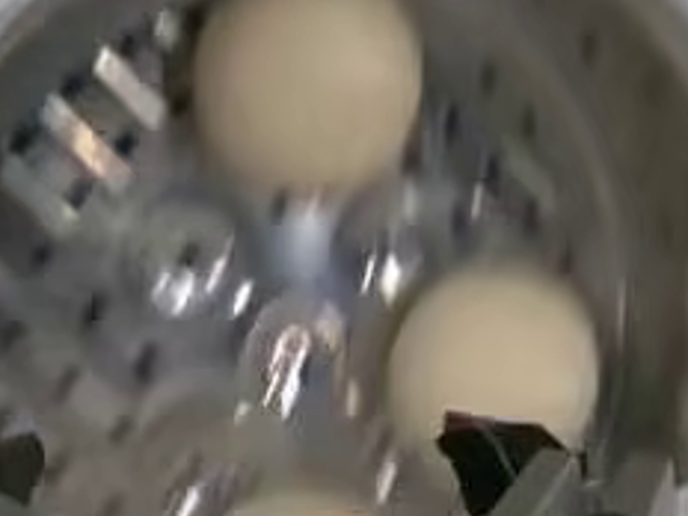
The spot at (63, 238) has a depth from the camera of 302 mm.
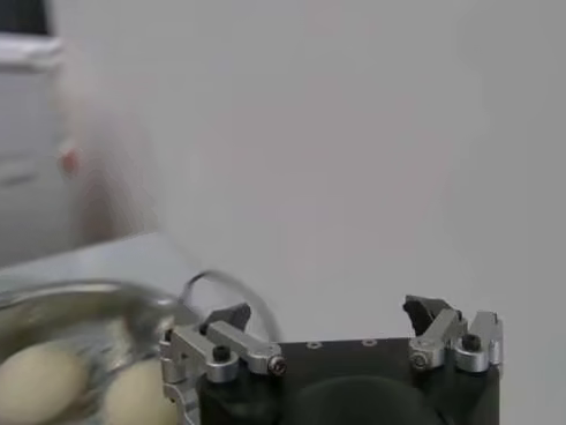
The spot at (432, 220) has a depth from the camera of 359 mm.
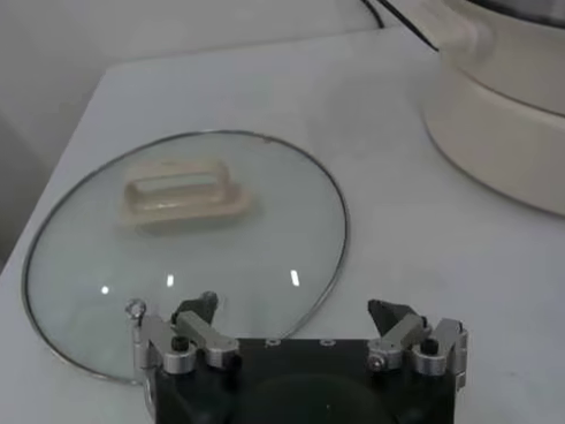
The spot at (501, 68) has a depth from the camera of 286 mm.
